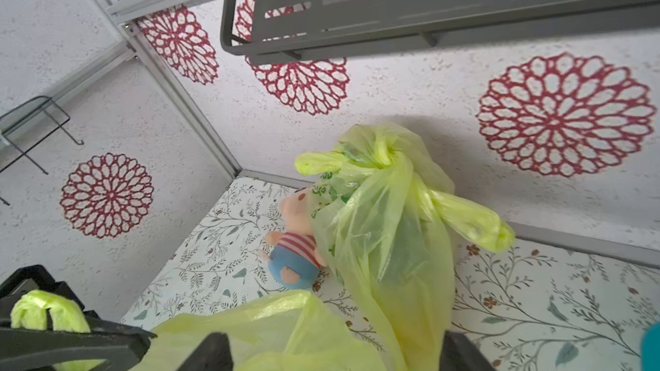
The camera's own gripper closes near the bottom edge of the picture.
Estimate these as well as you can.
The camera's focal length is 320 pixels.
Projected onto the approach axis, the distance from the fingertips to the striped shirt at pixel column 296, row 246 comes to 355 mm.
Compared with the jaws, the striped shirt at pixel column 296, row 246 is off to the left.
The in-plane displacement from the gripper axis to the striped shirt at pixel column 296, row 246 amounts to 69 mm to the left and 251 mm down.
